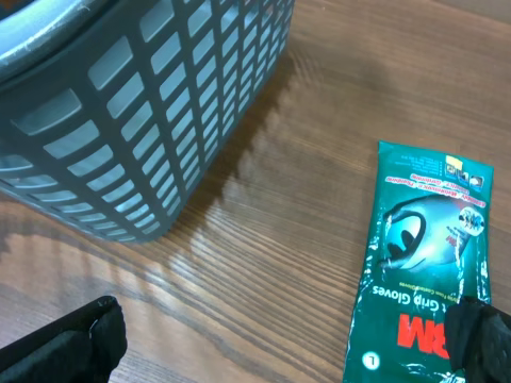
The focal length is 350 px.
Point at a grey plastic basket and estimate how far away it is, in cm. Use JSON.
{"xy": [94, 120], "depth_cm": 16.7}
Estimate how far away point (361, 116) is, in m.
0.460
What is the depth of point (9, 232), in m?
0.361
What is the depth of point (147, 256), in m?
0.358
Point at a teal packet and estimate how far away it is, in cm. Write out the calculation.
Pixel: (425, 265)
Edge pixels: (365, 262), (489, 281)
Size in the image = sqrt((489 - 365)^2 + (281 - 262)^2) = 125 px
Actual size ≈ 12.9 cm
Depth = focal length * actual size / size in the image = 350 * 12.9 / 125 = 36.1 cm
